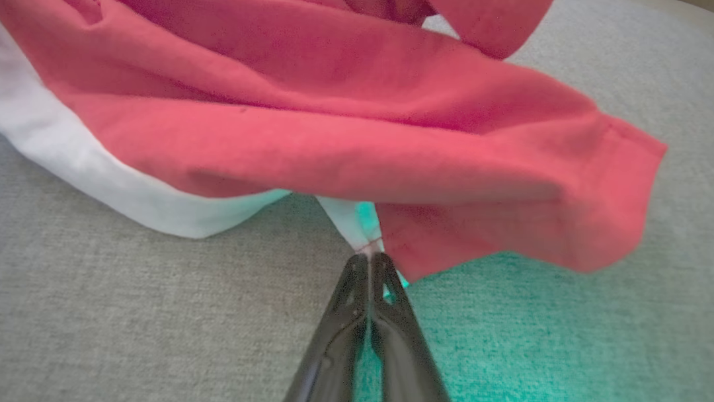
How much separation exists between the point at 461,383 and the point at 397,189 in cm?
5.4

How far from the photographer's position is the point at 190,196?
9.4cm

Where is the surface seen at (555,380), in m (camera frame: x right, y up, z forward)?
(0.054, -0.048, 0.081)

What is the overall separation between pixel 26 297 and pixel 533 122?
6.41 inches

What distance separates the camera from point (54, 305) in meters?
0.09

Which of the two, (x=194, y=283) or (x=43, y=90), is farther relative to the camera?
(x=43, y=90)

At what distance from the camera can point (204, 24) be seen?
0.378ft

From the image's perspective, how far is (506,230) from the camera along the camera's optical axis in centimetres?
8.7

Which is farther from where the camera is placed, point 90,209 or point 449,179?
point 90,209

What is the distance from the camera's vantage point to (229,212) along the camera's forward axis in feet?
0.33

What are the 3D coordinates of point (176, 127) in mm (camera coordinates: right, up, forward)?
(-51, 20, 96)

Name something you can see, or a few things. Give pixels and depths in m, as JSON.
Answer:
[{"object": "garment", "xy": [338, 106], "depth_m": 0.106}]

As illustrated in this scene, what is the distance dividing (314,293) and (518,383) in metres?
0.06

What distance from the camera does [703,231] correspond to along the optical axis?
0.357 ft

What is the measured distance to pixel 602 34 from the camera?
20.9 centimetres

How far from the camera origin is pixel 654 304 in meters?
0.09

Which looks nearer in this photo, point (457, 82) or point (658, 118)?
point (457, 82)

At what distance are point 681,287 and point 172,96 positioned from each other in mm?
177
